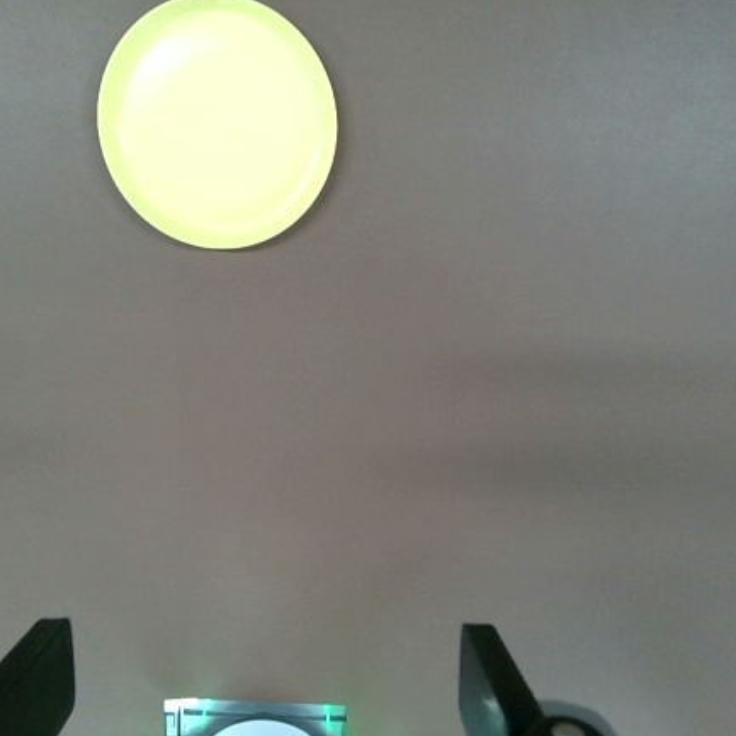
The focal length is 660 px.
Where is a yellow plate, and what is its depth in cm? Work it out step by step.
Location: (216, 101)
Endpoints: (99, 119), (335, 119)
Apparent size = 335 - 99 = 236 px
Real size ≈ 18.2 cm
Depth = focal length × real size / apparent size = 660 × 18.2 / 236 = 50.9 cm
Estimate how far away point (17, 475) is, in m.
0.615
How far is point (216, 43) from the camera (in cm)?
49.6
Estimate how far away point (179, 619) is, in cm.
66.7
